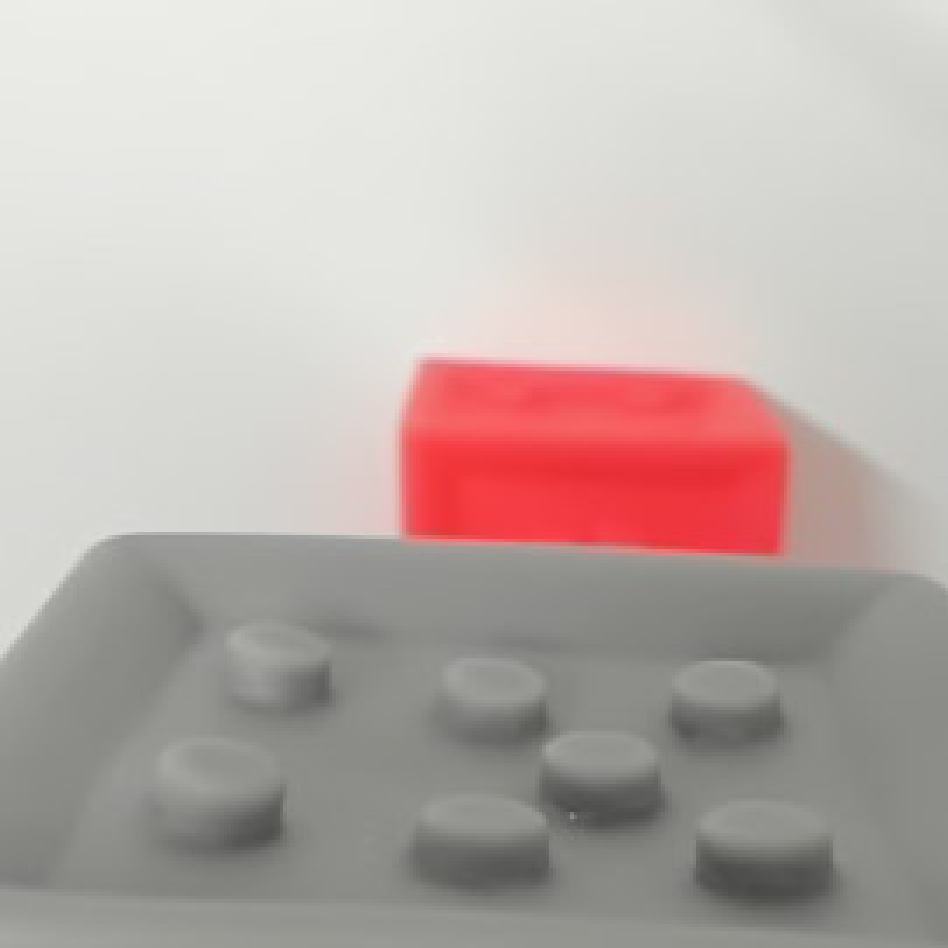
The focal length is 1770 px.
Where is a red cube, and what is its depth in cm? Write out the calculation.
Position in the image: (599, 456)
Edges: (402, 447), (786, 466)
Size in pixels = √((786 - 402)² + (466 - 447)²) = 384 px
True size ≈ 5.2 cm
Distance = focal length × true size / size in pixels = 1770 × 5.2 / 384 = 24.0 cm
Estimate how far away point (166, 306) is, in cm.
28.4
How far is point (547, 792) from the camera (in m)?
0.083
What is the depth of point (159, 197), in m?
0.280
